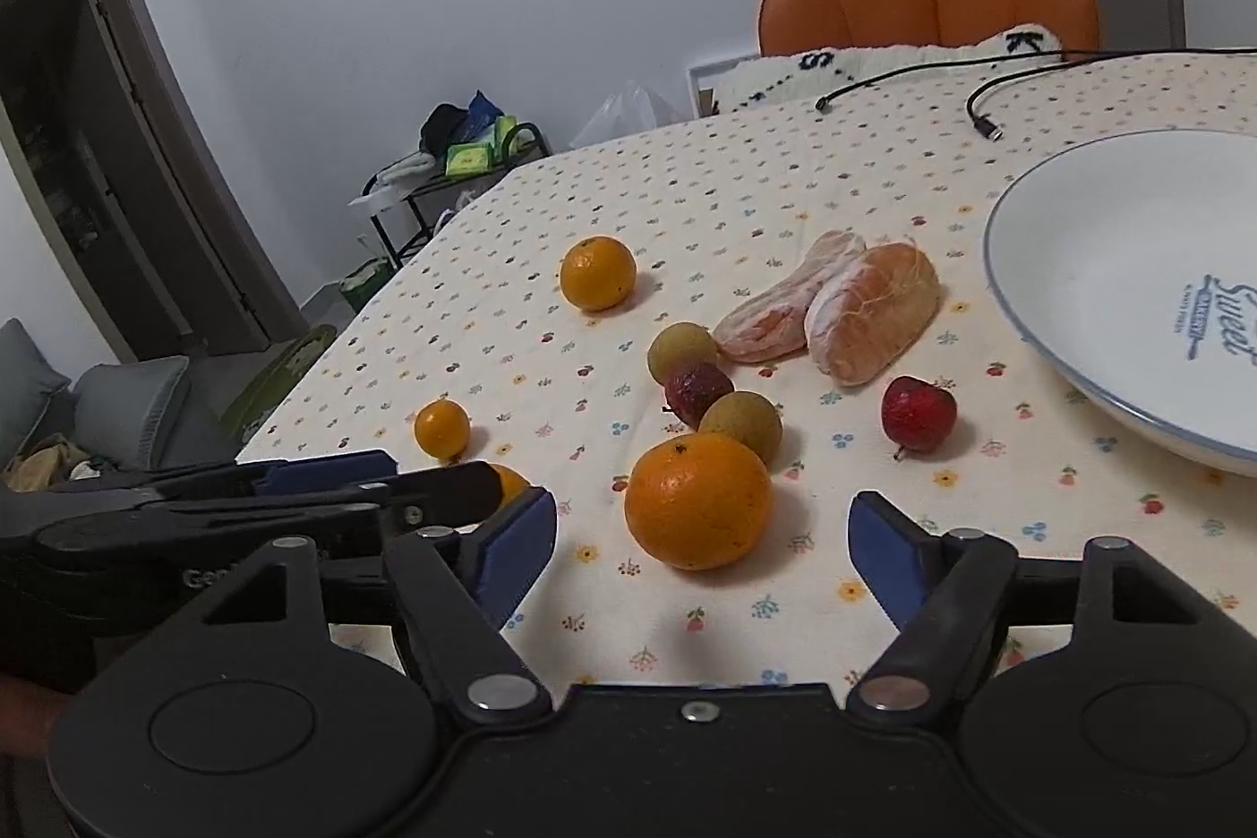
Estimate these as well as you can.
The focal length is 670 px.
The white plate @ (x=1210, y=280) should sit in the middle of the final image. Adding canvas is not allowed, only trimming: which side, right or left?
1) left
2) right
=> 1
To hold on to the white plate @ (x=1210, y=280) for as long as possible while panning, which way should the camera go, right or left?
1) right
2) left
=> 1
